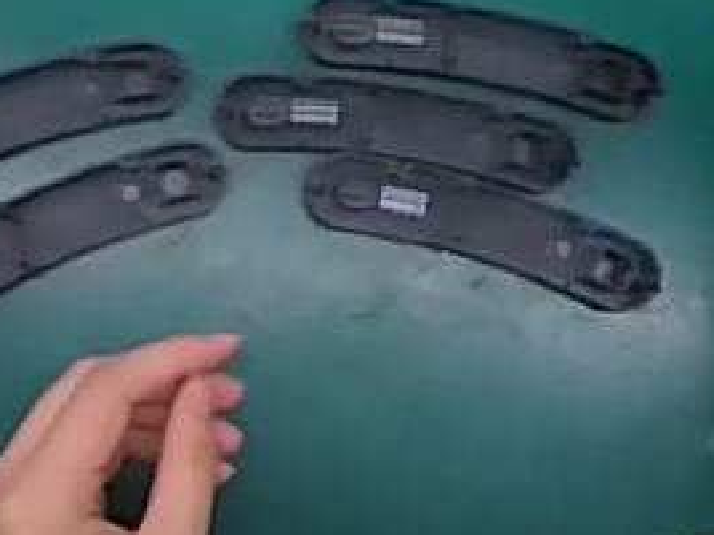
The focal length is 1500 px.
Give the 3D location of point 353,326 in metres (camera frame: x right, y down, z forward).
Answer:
(-0.001, 0.020, 0.518)

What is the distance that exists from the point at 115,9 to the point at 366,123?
0.096 m

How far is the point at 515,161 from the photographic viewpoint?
1.694ft

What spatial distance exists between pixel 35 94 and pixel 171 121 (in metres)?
0.047

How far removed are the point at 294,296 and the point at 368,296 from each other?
26 millimetres

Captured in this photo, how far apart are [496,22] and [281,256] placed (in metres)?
0.111

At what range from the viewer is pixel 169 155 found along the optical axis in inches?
20.25

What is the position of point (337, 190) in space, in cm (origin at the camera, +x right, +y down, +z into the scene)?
(-0.7, -2.7, 51.8)

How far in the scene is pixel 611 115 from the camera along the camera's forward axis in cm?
52.4

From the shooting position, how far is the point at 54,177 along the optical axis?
0.508m

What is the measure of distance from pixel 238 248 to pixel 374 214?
0.048m

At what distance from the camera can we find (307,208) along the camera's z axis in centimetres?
52.0

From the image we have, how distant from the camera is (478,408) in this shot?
0.517 meters

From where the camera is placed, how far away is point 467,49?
1.710 ft

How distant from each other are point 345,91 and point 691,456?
0.585 ft

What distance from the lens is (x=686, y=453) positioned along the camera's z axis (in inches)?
21.10

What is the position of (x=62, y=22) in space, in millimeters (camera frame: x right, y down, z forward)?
(-101, -84, 514)

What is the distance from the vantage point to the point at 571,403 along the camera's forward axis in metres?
0.524
